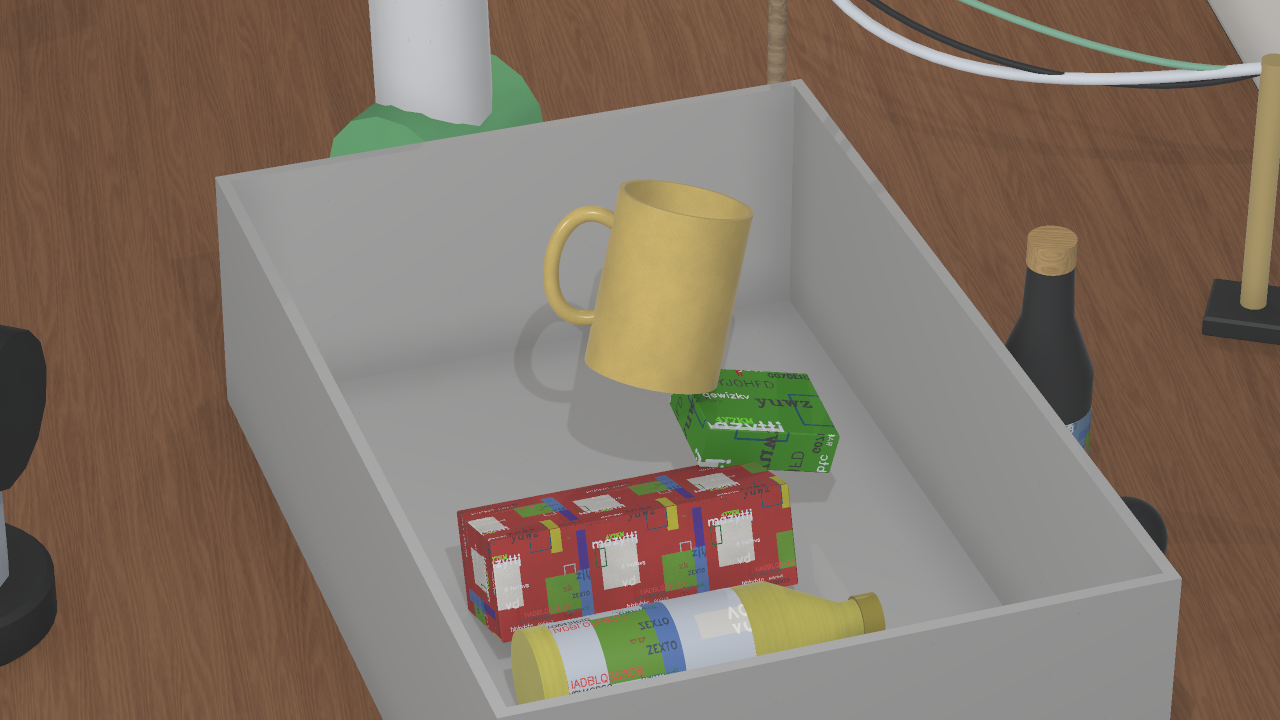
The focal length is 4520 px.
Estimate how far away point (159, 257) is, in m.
3.131
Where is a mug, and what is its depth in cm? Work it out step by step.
Position in the image: (659, 284)
Edges: (544, 261), (734, 301)
Size in pixels = √((734 - 544)² + (301 - 261)²) = 194 px
Physical size ≈ 11.9 cm
Depth = focal length × physical size / size in pixels = 4520 × 11.9 / 194 = 277.3 cm
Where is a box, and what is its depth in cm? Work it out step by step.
Position in the image: (625, 544)
Edges: (465, 579), (791, 517)
Size in pixels = √((791 - 465)² + (579 - 517)²) = 332 px
Physical size ≈ 20.2 cm
Depth = focal length × physical size / size in pixels = 4520 × 20.2 / 332 = 275.0 cm
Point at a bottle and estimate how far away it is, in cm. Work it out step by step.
Position in the image: (680, 636)
Edges: (512, 668), (875, 594)
Size in pixels = √((875 - 512)² + (668 - 594)²) = 370 px
Physical size ≈ 22.4 cm
Depth = focal length × physical size / size in pixels = 4520 × 22.4 / 370 = 273.6 cm
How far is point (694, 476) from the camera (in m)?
2.780
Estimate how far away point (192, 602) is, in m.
2.789
